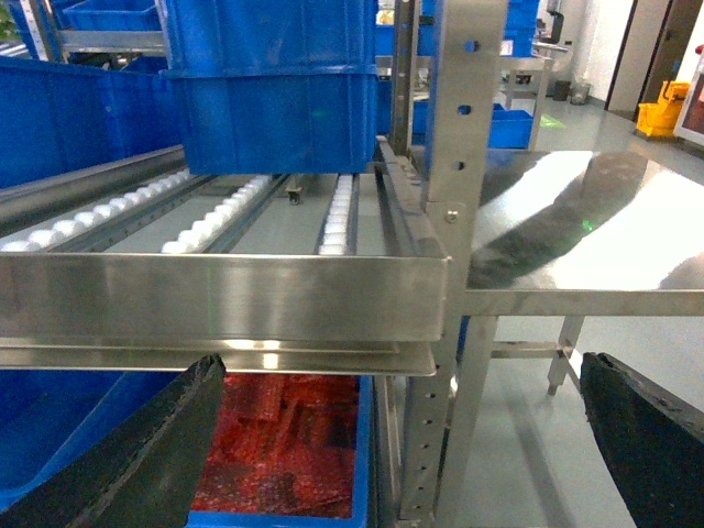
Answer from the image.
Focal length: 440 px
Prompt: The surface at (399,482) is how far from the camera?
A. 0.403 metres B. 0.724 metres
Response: B

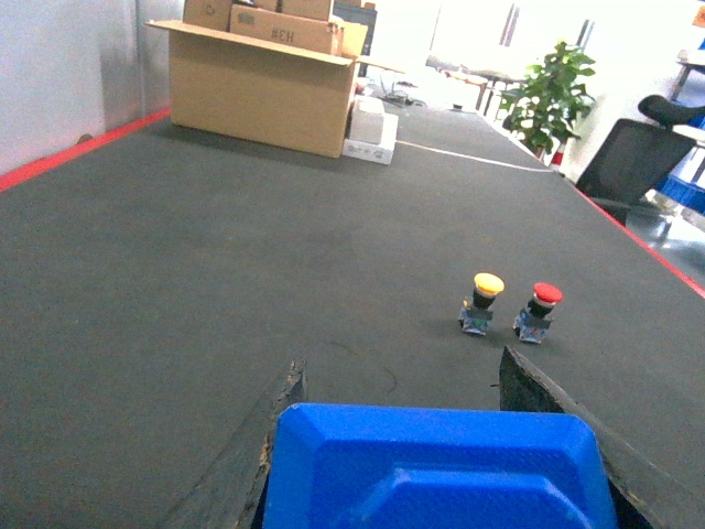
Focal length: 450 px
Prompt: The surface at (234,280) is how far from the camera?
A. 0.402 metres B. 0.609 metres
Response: B

